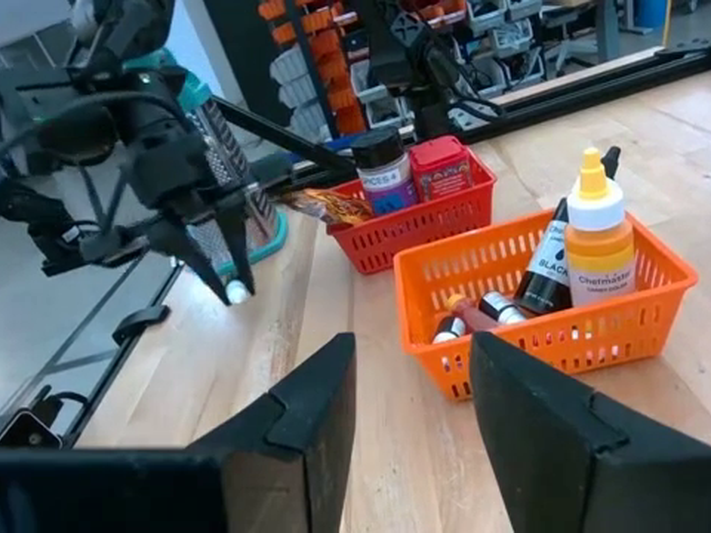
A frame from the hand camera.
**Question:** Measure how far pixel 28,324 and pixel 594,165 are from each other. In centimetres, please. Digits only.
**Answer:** 340.2

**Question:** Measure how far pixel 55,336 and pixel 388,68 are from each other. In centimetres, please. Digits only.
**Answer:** 271.2

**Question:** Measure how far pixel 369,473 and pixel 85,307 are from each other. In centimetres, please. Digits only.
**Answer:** 303.0

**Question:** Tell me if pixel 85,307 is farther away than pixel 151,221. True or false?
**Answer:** True

